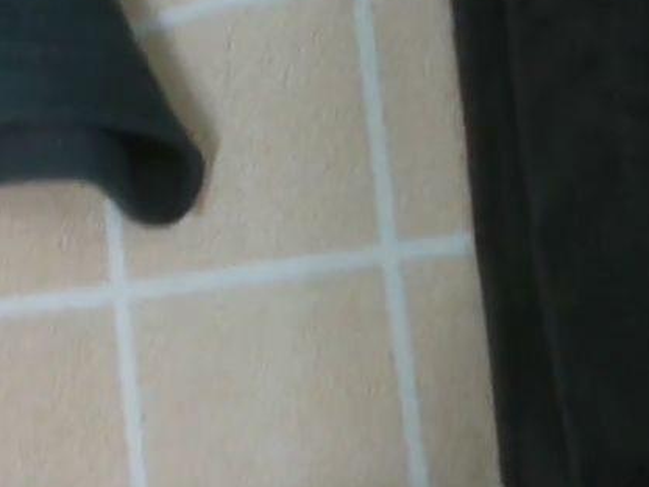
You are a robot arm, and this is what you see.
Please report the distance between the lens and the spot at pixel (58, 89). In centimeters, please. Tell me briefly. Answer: The depth of the spot at pixel (58, 89) is 21 cm.
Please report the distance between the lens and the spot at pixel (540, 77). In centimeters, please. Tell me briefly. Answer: The depth of the spot at pixel (540, 77) is 21 cm.
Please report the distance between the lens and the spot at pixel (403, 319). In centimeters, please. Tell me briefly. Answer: The depth of the spot at pixel (403, 319) is 21 cm.
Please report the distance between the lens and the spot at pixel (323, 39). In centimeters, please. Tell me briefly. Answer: The depth of the spot at pixel (323, 39) is 22 cm.
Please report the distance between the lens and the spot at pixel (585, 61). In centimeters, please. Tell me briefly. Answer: The depth of the spot at pixel (585, 61) is 21 cm.
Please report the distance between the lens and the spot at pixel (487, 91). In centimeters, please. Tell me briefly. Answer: The depth of the spot at pixel (487, 91) is 21 cm.
